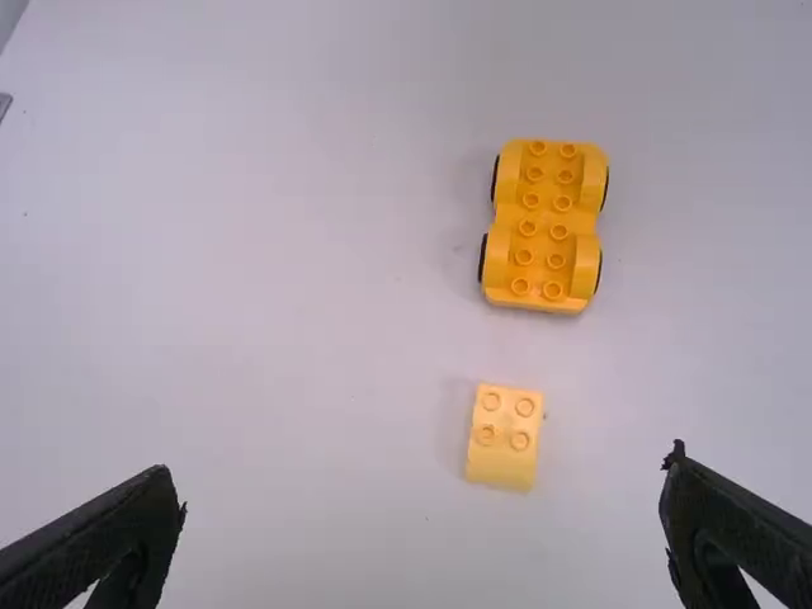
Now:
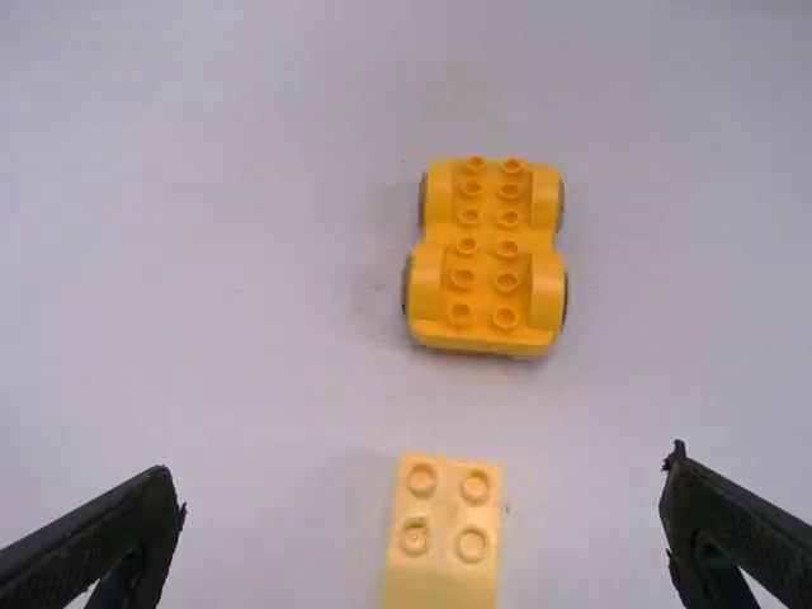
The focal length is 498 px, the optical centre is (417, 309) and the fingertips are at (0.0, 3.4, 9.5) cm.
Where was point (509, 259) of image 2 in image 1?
[559, 241]
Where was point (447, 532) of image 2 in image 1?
[506, 433]
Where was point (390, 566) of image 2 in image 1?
[471, 451]
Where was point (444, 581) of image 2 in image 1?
[503, 461]
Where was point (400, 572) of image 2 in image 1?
[476, 455]
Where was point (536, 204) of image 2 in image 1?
[584, 192]
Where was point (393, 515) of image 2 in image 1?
[472, 421]
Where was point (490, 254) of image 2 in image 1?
[545, 235]
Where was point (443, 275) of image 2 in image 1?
[509, 254]
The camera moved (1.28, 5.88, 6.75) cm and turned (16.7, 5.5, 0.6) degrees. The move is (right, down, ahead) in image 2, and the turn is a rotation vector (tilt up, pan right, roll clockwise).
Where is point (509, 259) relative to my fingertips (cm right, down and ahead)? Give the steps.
Match in image 1: (559, 241)
Lens distortion: small
Corrected for the turn = (559, 241) rotated by (-16.7, -5.5, -0.6) degrees = (509, 386)
Shift in y = 386 - 259 = 127 px
Pixels from centre = 386 - 309 = 77 px
Depth = (focal length · move down - pixels from centre · move ahead) / shift = (498 · 5.88 - 77 · 6.75) / 127 = (2928.24 - 519.75) / 127 = 2408.49 / 127 = 19.0 cm
Right of the camera = (x - centre x) · depth / focal length = (509 - 417) · 19.0 / 498 = 3.5 cm
Down from the camera = (y - centre y) · depth / focal length = (259 - 309) · 19.0 / 498 = -1.9 cm
Offset = (right, down, depth) - fingertips = (3.5, -1.9, 19.0) - (0.0, 3.4, 9.5) = (3.5, -5.3, 9.5) cm
Would the fingertips close on that exact spot? no
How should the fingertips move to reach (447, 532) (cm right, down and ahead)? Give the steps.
Match in image 1: (506, 433)
Lens distortion: small
Corrected for the turn = (506, 433) rotated by (-16.7, -5.5, -0.6) degrees = (467, 601)
Shift in y = 601 - 532 = 69 px
Pixels from centre = 601 - 309 = 292 px
Depth = (focal length · move down - pixels from centre · move ahead) / shift = (498 · 5.88 - 292 · 6.75) / 69 = (2928.24 - 1971) / 69 = 957.24 / 69 = 13.9 cm
Right of the camera = (x - centre x) · depth / focal length = (447 - 417) · 13.9 / 498 = 0.8 cm
Down from the camera = (y - centre y) · depth / focal length = (532 - 309) · 13.9 / 498 = 6.2 cm
Offset = (right, down, depth) - fingertips = (0.8, 6.2, 13.9) - (0.0, 3.4, 9.5) = (0.8, 2.8, 4.4) cm
Would the fingertips close on that exact spot? no
